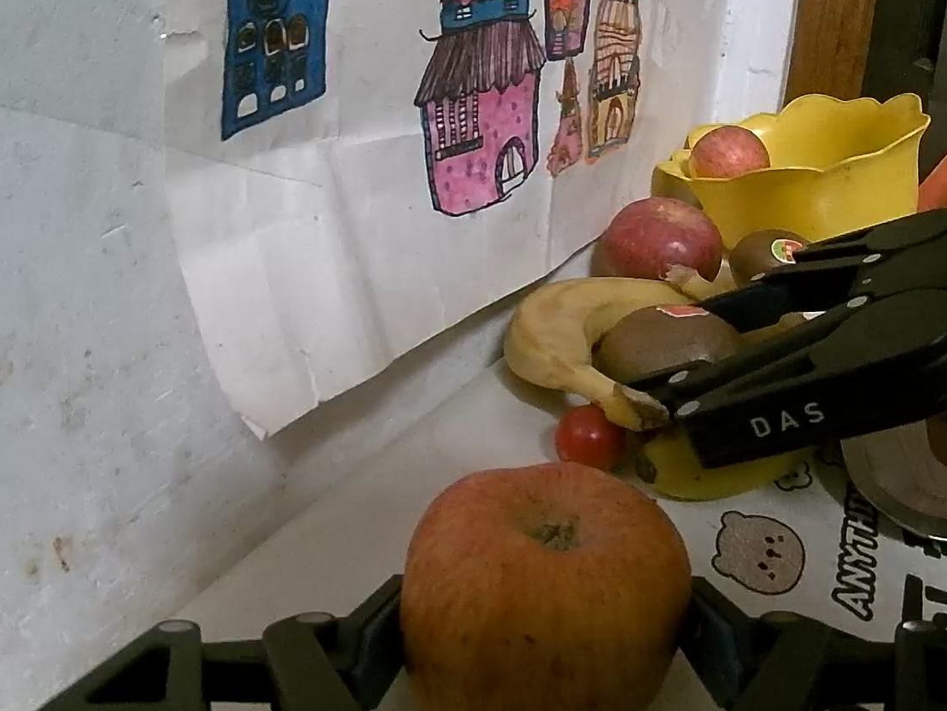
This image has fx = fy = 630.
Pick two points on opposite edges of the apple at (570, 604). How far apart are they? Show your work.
Physical span ≈ 5.8 cm
Edges: (399, 612), (689, 599)
Span in the image = √((689 − 399)² + (612 − 599)²) = 290 px
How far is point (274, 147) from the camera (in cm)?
14.0
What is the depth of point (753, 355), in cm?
17.8
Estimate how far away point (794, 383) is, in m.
0.154
